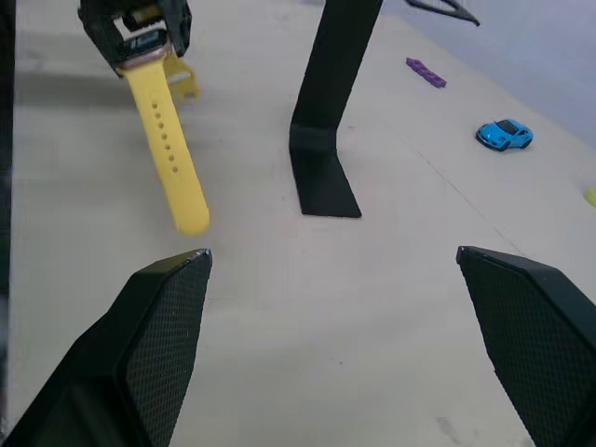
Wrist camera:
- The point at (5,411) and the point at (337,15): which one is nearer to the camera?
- The point at (5,411).
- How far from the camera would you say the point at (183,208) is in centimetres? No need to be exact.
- 20 centimetres.
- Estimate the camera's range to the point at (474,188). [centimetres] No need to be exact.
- 40 centimetres.
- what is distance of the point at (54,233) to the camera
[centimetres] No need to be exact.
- 23 centimetres.
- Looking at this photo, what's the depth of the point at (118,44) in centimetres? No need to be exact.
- 21 centimetres.
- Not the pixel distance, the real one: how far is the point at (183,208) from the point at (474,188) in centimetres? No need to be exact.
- 33 centimetres.
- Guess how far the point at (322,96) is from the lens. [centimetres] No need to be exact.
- 34 centimetres.
